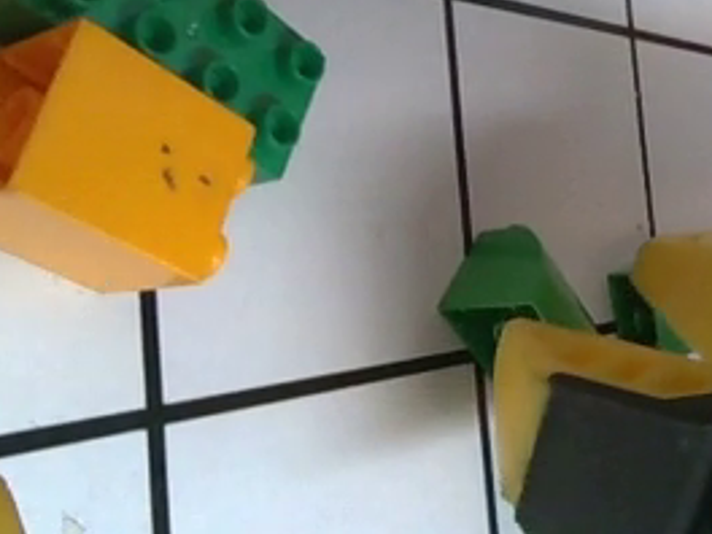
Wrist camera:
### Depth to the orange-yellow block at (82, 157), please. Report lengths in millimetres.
about 178 mm

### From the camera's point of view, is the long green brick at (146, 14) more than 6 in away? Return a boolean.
true

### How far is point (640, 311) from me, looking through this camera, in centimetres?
about 33.5 cm

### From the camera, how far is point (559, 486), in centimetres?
about 21.8 cm

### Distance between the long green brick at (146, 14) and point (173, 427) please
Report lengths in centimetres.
about 8.2 cm

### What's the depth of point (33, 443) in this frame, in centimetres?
about 20.4 cm

